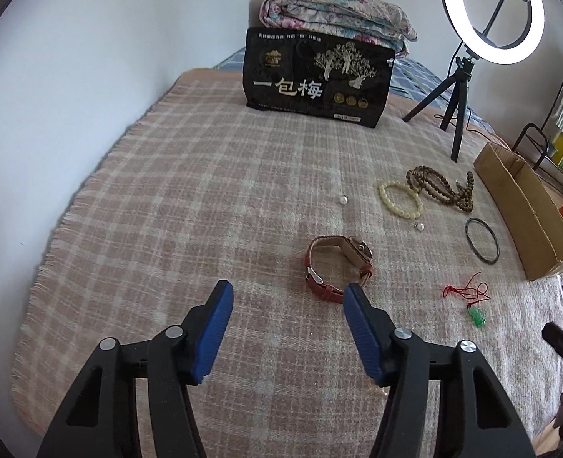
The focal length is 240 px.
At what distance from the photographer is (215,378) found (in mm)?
147

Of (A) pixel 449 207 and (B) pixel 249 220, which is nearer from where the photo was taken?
(B) pixel 249 220

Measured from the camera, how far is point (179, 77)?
0.439 meters

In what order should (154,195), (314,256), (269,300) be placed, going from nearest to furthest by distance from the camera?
(269,300) < (314,256) < (154,195)

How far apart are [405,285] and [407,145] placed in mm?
260

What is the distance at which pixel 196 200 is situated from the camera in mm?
240

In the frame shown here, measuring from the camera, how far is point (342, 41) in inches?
10.34

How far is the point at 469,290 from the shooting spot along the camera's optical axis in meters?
0.193

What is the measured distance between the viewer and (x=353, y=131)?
346 mm

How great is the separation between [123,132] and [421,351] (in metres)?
0.466

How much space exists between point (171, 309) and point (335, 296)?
13.6 cm

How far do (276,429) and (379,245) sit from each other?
0.192m

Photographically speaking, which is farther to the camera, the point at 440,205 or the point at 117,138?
the point at 117,138

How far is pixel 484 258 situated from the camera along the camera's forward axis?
21.7cm

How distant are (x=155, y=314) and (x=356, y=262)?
0.180 metres

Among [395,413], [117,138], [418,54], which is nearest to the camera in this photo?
[395,413]

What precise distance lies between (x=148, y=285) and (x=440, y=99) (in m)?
0.949

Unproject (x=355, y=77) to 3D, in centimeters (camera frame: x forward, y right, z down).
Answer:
(30.6, 11.5, -23.8)

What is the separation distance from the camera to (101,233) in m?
0.207

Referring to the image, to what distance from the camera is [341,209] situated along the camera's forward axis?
0.247m

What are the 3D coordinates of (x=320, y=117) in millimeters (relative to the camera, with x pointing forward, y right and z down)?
(364, 65, -187)

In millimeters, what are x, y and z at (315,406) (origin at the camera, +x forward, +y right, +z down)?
(139, 25, 132)

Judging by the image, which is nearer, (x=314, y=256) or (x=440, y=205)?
(x=314, y=256)
